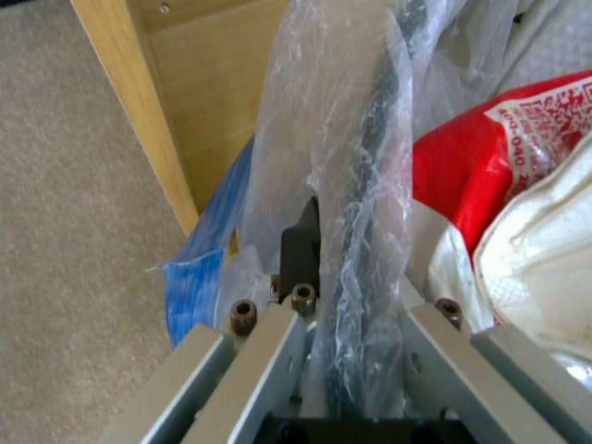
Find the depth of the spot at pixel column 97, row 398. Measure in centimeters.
38.2cm

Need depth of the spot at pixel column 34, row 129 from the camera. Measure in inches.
18.5in

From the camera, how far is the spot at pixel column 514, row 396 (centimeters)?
6.6cm

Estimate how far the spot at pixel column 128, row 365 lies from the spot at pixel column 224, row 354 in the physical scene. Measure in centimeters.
38.7cm

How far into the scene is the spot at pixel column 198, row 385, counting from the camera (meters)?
0.077m

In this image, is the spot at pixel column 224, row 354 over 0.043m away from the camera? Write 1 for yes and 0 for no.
1

